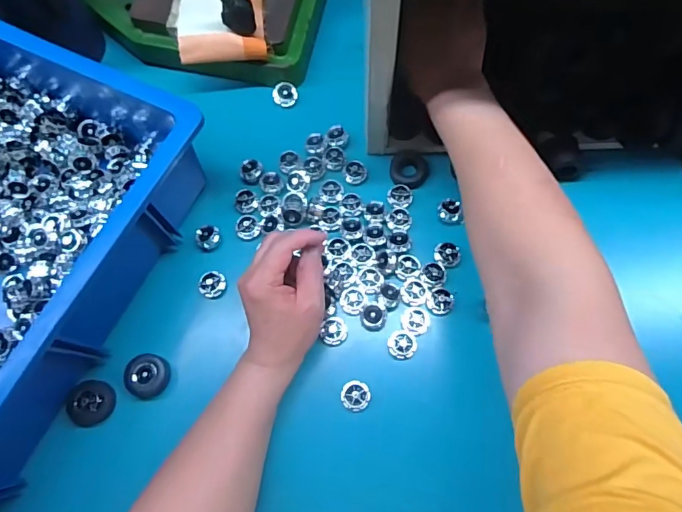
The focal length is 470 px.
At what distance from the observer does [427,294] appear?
0.454 meters

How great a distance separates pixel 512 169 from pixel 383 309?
17.4cm

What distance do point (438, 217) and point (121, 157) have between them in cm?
34.0

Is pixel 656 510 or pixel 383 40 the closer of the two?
pixel 656 510

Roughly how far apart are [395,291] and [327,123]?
21.5cm

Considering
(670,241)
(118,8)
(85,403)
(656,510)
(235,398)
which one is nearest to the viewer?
(656,510)

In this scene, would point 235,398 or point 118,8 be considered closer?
point 235,398

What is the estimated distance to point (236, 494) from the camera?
14.91 inches

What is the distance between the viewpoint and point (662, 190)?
1.654 feet

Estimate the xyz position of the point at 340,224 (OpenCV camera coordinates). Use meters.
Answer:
(-0.001, -0.032, 0.476)

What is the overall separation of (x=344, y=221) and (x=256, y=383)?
7.13 inches

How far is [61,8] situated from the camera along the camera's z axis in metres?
0.475

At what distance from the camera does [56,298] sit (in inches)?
14.13

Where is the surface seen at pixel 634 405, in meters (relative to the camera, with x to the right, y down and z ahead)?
(0.152, 0.077, 0.242)

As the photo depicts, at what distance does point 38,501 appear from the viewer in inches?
16.59

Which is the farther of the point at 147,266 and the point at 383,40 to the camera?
the point at 147,266

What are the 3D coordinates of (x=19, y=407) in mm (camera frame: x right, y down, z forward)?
(-256, 121, 371)

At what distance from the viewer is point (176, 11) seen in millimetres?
494

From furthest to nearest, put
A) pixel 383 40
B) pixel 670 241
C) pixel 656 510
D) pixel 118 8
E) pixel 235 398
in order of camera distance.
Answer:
pixel 118 8, pixel 670 241, pixel 235 398, pixel 383 40, pixel 656 510

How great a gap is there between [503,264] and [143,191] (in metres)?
0.290

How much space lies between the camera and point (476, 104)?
39.4 centimetres

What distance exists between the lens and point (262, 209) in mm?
485

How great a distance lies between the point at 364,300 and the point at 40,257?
32.2 cm
